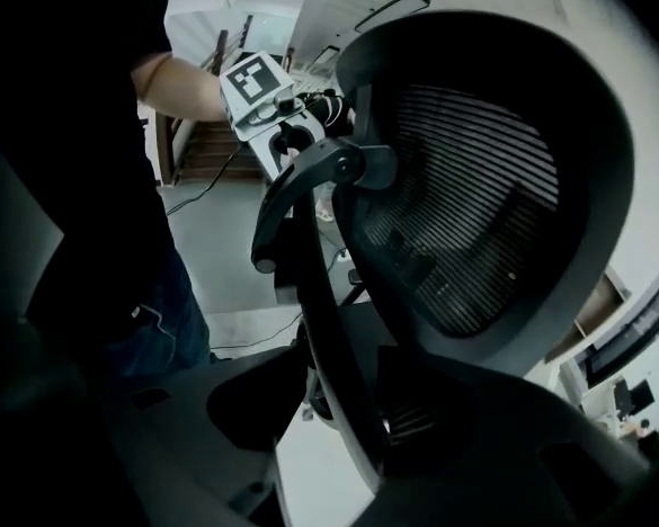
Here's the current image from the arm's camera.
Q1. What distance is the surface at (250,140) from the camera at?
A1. 20.9 cm

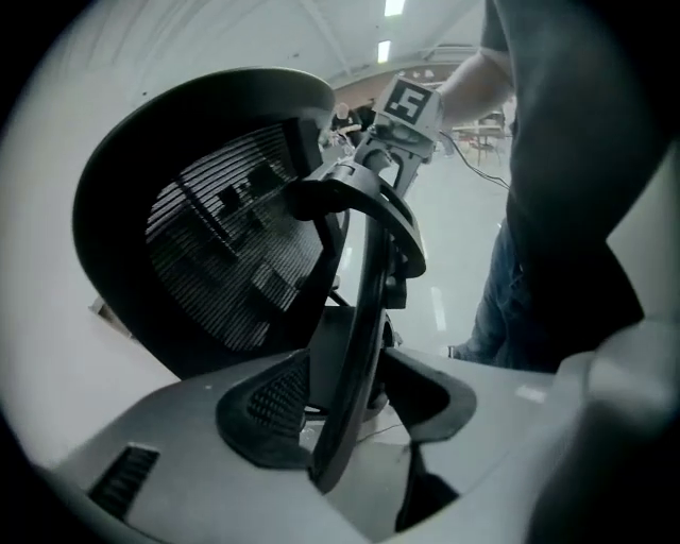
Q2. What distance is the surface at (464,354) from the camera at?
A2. 73.3 cm

